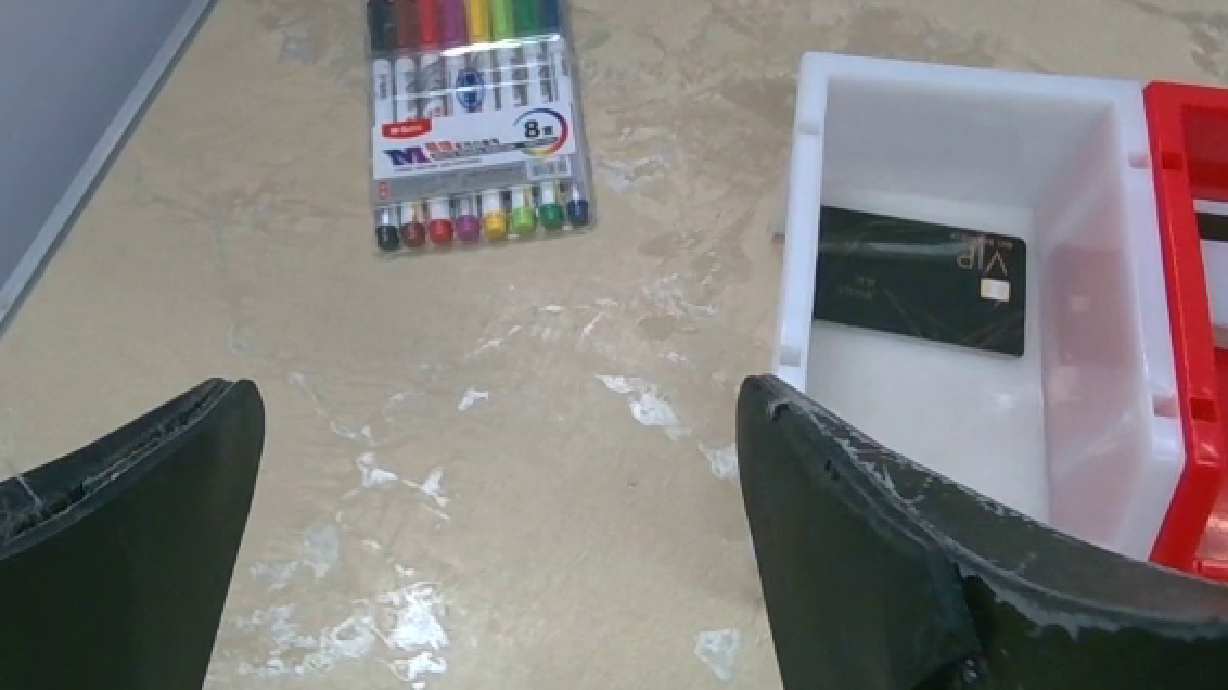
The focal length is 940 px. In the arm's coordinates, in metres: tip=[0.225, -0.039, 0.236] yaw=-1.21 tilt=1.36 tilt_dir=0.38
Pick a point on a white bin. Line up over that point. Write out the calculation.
White bin: at (1005, 152)
Spot straight below the gripper: (574, 616)
Gap right in the picture ≈ 0.174 m
Gap up in the picture ≈ 0.160 m
Picture right, in the arm's axes = (cos(yaw), sin(yaw)) = (cos(-1.21), sin(-1.21)) = (0.353, -0.936)
Picture up, in the arm's axes = (-sin(yaw), cos(yaw)) = (0.936, 0.353)
Move = gap right · picture right + gap up · picture up = 0.174 · (0.353, -0.936) + 0.160 · (0.936, 0.353) = (0.211, -0.106) m
New position = tip + move = (0.225, -0.039) + (0.211, -0.106) = (0.436, -0.145) m
Length of the move = √(0.211² + (-0.106)²) = 0.236 m
Lined up to begin with (within 0.02 m)? 0.236 ≥ 0.02, so no
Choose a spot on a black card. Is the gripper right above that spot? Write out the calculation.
Black card: at (916, 278)
Spot straight below the gripper: (574, 616)
Gap right in the picture ≈ 0.144 m
Gap up in the picture ≈ 0.126 m
Picture right, in the arm's axes = (cos(yaw), sin(yaw)) = (cos(-1.21), sin(-1.21)) = (0.353, -0.936)
Picture up, in the arm's axes = (-sin(yaw), cos(yaw)) = (0.936, 0.353)
Move = gap right · picture right + gap up · picture up = 0.144 · (0.353, -0.936) + 0.126 · (0.936, 0.353) = (0.169, -0.090) m
New position = tip + move = (0.225, -0.039) + (0.169, -0.090) = (0.394, -0.129) m
Length of the move = √(0.169² + (-0.090)²) = 0.191 m
Lined up (within 0.02 m)? 0.191 ≥ 0.02, so no
